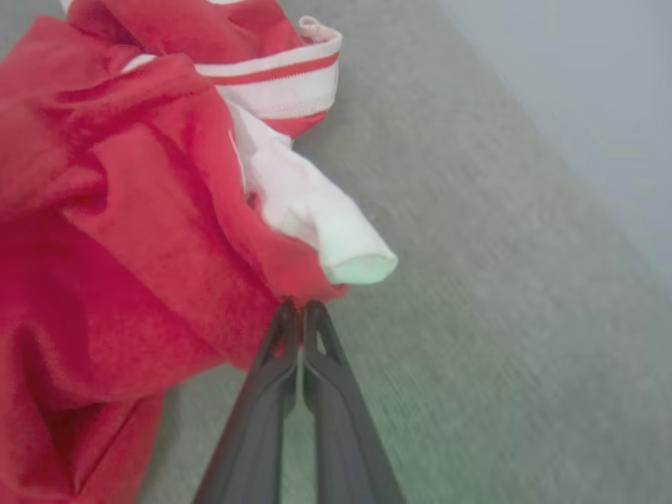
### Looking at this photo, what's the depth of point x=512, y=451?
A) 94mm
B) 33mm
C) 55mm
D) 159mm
D

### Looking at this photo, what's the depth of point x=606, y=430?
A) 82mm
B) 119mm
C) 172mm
C

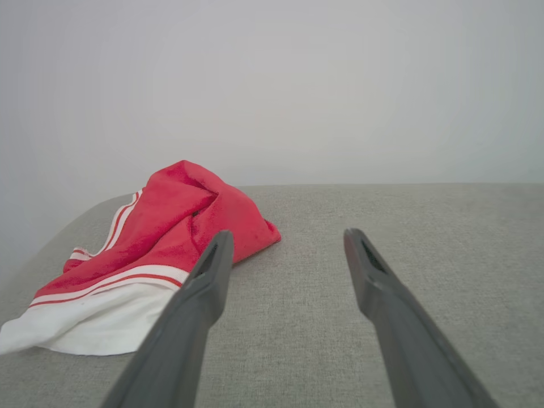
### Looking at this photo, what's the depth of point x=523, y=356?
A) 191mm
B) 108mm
A

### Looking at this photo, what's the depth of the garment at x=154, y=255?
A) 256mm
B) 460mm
A

